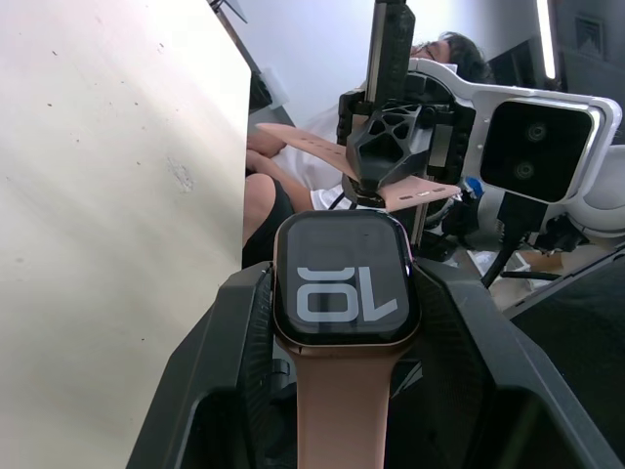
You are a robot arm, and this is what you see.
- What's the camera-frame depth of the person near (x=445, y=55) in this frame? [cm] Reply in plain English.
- The person near (x=445, y=55) appears at a camera distance of 93.6 cm.
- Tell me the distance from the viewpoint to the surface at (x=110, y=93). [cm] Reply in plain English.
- Along the camera's viewing axis, the surface at (x=110, y=93) is 21.5 cm out.
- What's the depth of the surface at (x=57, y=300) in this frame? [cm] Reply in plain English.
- The surface at (x=57, y=300) lies at roughly 13.1 cm from the camera.
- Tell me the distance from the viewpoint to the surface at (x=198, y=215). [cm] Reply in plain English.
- Measured from the camera, the surface at (x=198, y=215) is 23.9 cm away.
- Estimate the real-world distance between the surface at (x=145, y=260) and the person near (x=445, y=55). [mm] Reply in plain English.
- Between the surface at (x=145, y=260) and the person near (x=445, y=55), the distance is 971 mm.
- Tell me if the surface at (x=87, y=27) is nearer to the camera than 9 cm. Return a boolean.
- false
